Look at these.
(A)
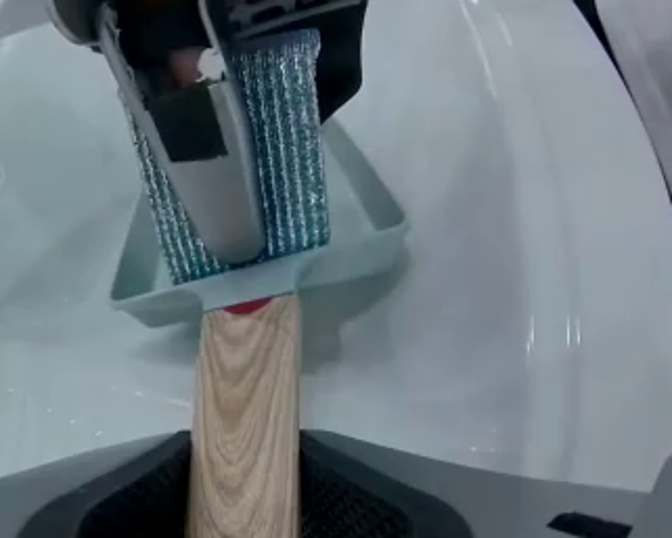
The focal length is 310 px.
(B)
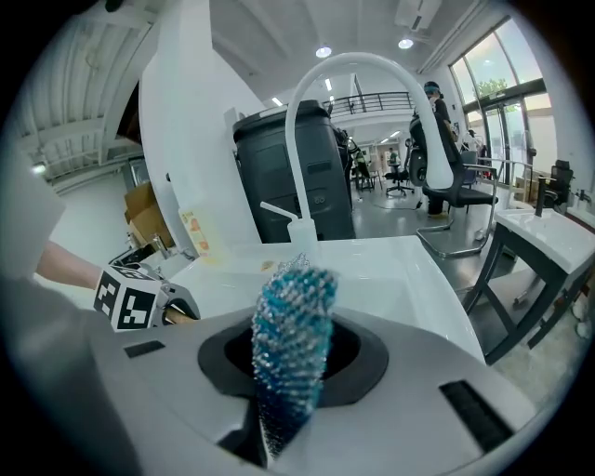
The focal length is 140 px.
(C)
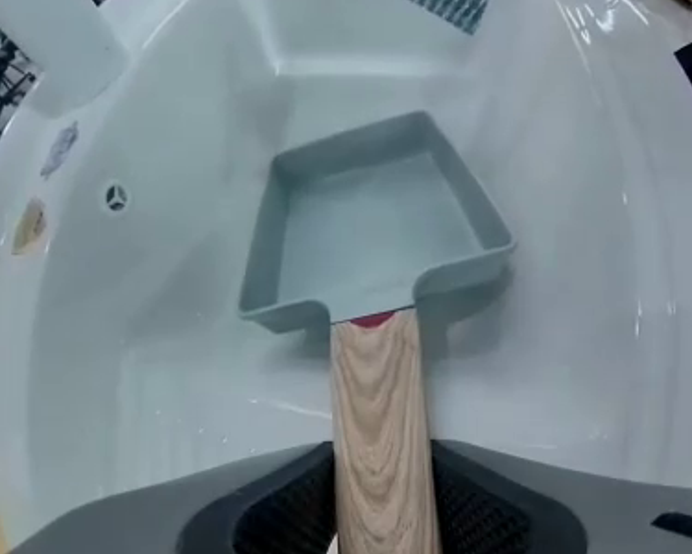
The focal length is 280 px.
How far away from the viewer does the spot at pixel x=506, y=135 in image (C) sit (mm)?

208 millimeters, roughly.

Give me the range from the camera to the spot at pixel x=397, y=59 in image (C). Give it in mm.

It's about 278 millimeters away.

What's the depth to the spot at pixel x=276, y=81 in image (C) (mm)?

Estimated at 305 millimeters.

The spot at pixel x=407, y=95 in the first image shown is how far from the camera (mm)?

Maybe 251 millimeters.

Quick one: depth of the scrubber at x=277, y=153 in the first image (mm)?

I'd estimate 119 millimeters.

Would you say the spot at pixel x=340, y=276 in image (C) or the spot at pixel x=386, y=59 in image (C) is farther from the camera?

the spot at pixel x=386, y=59 in image (C)

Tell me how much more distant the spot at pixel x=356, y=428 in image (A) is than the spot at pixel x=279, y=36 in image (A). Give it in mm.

Around 36 millimeters, I think.

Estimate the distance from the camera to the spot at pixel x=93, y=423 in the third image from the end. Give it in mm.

Somewhere near 111 millimeters.

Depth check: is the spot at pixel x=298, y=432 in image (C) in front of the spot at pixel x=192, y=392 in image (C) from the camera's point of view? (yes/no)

yes

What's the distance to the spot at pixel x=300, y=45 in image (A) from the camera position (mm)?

Approximately 107 millimeters.

